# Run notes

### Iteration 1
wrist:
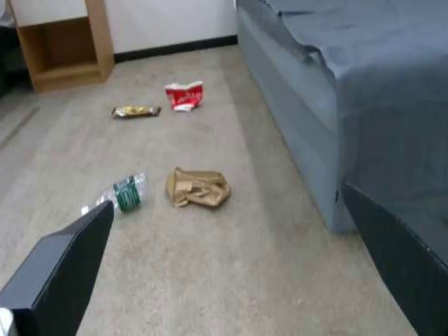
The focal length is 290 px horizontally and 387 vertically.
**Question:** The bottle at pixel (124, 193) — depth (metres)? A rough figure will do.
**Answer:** about 0.73 metres

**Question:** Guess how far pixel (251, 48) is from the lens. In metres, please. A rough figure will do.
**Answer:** about 1.26 metres

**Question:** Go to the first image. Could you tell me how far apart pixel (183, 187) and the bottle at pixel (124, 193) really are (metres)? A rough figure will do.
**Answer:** about 0.15 metres


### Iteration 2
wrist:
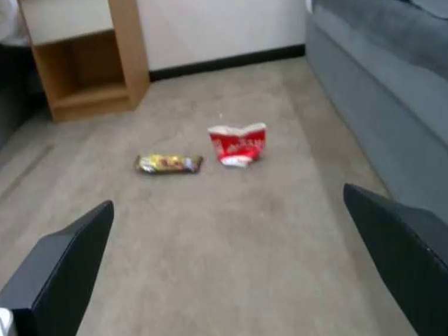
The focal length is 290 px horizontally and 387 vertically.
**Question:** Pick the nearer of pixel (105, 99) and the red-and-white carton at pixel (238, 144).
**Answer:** the red-and-white carton at pixel (238, 144)

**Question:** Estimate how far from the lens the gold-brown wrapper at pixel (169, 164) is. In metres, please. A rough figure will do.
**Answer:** about 0.85 metres


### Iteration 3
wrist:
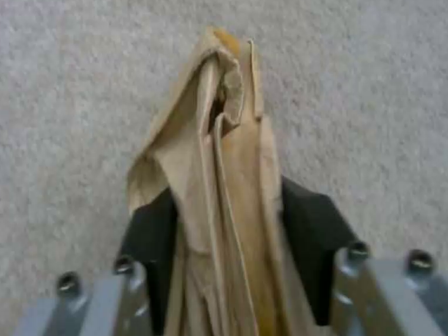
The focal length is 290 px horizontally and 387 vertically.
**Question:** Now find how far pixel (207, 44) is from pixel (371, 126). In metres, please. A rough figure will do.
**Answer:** about 0.11 metres

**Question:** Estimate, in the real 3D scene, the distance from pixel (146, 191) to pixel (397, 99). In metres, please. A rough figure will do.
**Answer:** about 0.15 metres

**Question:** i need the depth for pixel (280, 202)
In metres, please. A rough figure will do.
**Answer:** about 0.11 metres


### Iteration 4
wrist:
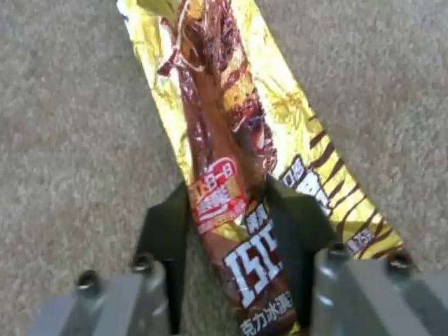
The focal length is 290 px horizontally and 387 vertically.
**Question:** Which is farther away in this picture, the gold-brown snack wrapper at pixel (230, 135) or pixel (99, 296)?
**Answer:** the gold-brown snack wrapper at pixel (230, 135)

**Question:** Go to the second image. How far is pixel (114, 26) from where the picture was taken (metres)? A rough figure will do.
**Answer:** about 1.15 metres

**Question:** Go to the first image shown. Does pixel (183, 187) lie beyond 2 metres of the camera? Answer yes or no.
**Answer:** no

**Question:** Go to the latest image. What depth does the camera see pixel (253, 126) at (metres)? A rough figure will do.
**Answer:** about 0.13 metres

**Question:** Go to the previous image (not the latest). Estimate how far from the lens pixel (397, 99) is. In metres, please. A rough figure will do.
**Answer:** about 0.18 metres

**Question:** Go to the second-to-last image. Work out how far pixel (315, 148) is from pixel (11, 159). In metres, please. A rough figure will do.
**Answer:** about 0.15 metres

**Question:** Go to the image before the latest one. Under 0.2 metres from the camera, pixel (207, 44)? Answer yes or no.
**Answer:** yes

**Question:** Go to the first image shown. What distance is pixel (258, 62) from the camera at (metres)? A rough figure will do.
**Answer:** about 1.15 metres

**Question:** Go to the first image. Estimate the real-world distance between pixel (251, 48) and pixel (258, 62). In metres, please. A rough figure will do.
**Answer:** about 0.14 metres

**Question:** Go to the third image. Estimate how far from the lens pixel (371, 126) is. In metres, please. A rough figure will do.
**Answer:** about 0.17 metres

